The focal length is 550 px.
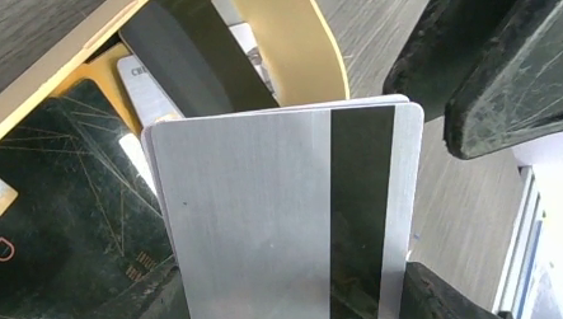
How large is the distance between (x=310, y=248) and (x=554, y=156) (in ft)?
1.924

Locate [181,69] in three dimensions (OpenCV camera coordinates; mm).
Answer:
(-37, -33, 208)

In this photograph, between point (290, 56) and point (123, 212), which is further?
point (290, 56)

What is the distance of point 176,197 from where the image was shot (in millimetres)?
114

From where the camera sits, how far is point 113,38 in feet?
0.617

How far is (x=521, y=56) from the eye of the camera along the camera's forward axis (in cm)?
11.2

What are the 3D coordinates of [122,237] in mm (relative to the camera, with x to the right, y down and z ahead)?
(-51, 25, 179)

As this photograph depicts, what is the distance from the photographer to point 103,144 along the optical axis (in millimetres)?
177

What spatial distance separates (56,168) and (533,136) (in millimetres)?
130

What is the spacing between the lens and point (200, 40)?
0.221 meters

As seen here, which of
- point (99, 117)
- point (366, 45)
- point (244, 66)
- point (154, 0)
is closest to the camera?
point (99, 117)

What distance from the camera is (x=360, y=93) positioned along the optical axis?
34.4cm

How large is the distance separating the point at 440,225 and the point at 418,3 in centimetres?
17.4

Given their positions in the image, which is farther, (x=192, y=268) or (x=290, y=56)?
(x=290, y=56)

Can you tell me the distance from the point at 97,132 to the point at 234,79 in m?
0.074

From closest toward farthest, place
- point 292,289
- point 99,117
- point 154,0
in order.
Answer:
1. point 292,289
2. point 99,117
3. point 154,0

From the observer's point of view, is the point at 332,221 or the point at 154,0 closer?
the point at 332,221

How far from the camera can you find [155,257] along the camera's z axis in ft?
0.614

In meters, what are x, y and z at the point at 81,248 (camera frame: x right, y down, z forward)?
(-0.061, 0.027, 0.168)

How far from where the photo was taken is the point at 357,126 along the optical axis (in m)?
0.108

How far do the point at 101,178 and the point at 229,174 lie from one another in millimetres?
78

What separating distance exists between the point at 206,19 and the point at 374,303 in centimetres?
14.0

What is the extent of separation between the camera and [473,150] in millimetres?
117
